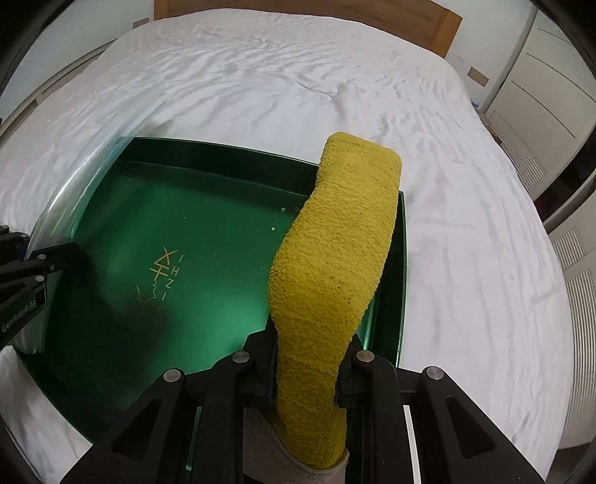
What is the distance between the spot at column 187, row 166 and the folded yellow cloth at column 335, row 268, measured point to point?
A: 93 mm B: 182 mm C: 355 mm
-> B
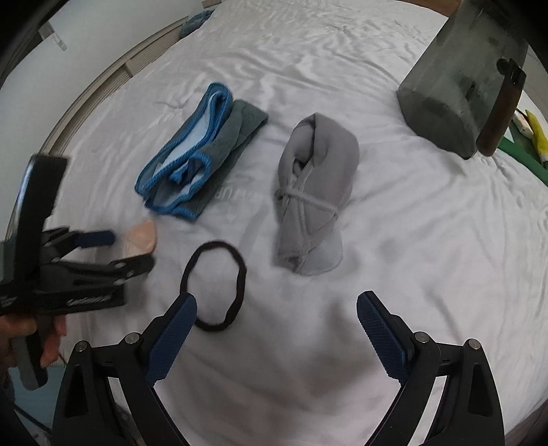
What is the distance between the spot at column 270, row 301 and the spot at column 421, row 170, measured point to point?
A: 871 mm B: 191 mm C: 89 mm D: 407 mm
-> B
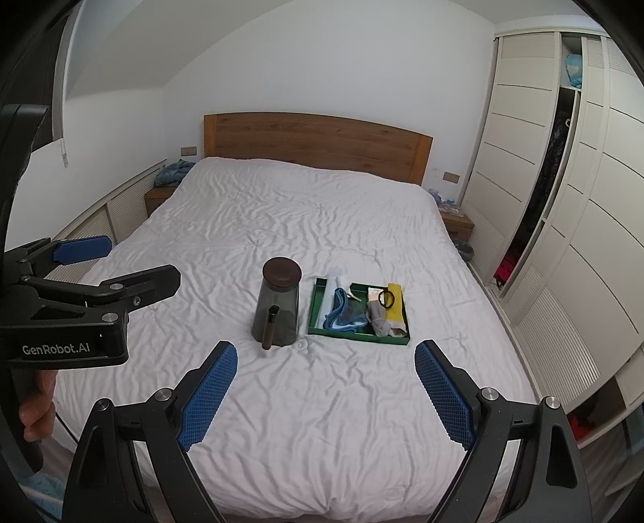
What is the distance between the green tray at column 360, row 335 and the yellow packet at column 397, row 308, measured point to point?
A: 164 mm B: 16 mm C: 35 mm D: 76 mm
-> A
